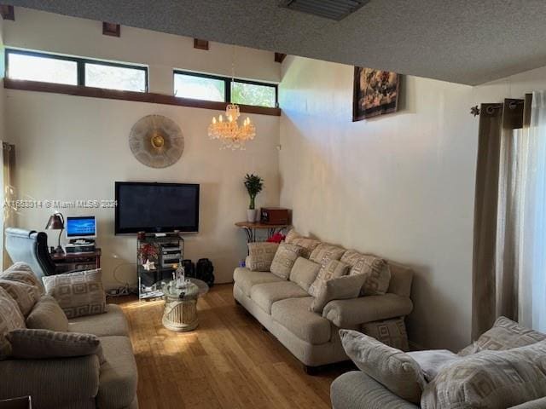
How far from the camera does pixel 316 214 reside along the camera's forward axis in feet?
16.8

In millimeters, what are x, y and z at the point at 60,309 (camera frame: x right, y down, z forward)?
(-1555, 770, 2650)

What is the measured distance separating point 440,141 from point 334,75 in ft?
6.56

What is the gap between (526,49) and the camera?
81.9 inches

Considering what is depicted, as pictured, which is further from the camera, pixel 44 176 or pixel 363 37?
pixel 44 176

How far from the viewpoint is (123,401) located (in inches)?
80.3

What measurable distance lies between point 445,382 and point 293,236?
3.69 metres

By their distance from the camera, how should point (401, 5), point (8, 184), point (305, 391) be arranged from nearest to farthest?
point (401, 5)
point (305, 391)
point (8, 184)

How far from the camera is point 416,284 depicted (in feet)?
11.3

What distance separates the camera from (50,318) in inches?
91.9

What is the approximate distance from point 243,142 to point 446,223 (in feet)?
12.0

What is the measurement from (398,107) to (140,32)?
391 cm

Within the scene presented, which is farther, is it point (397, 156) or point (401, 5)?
point (397, 156)

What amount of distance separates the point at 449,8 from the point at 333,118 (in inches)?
124

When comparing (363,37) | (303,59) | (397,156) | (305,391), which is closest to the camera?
(363,37)

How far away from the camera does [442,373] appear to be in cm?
151

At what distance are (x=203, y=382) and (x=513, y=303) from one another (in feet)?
7.85

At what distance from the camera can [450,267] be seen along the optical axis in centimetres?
308

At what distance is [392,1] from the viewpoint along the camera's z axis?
5.05 ft

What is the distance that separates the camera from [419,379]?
5.09 feet

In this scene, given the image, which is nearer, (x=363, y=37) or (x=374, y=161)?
(x=363, y=37)

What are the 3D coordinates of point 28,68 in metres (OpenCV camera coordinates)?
(-3.23, -1.80, 4.79)

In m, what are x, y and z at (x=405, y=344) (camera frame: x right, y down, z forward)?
(1.18, 1.25, 3.22)
